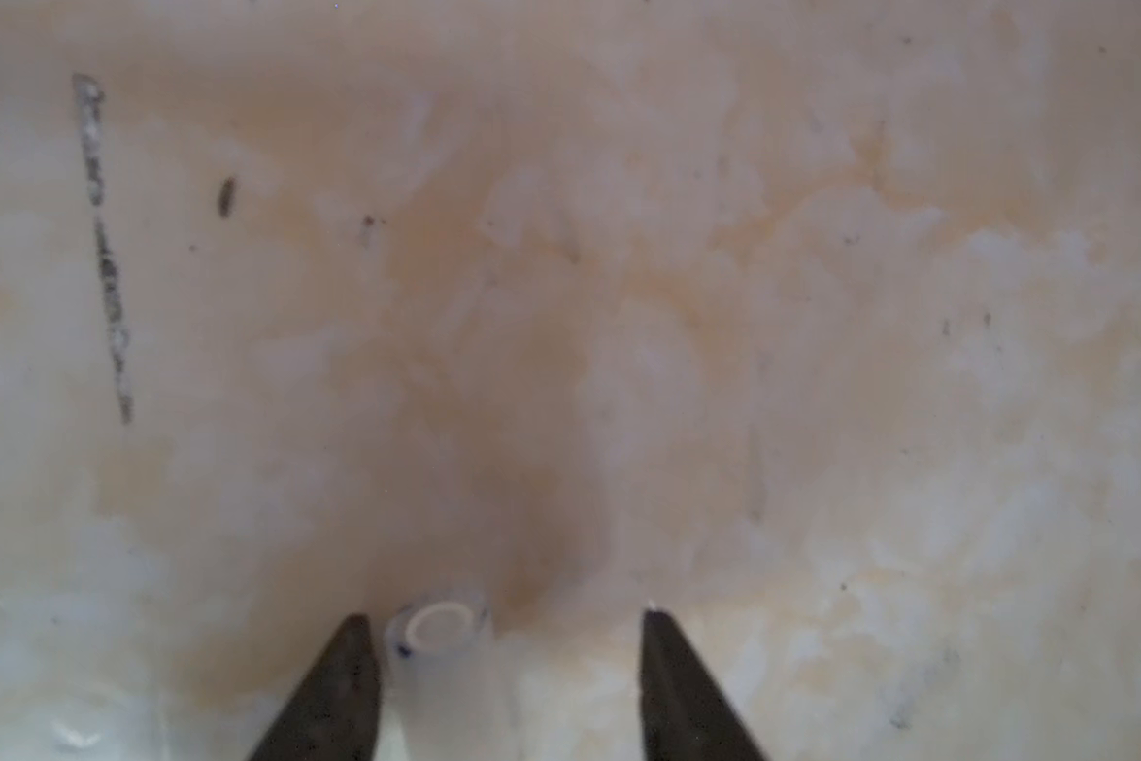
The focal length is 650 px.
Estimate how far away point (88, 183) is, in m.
0.085
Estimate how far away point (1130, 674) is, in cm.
15.0
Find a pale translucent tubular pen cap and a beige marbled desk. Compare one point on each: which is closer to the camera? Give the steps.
Pale translucent tubular pen cap: pixel (449, 678), depth ≈ 10.0 cm
Beige marbled desk: pixel (881, 224), depth ≈ 12.2 cm
Compare the depths: 10.0 < 12.2
Closer: pale translucent tubular pen cap
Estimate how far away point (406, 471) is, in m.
0.099
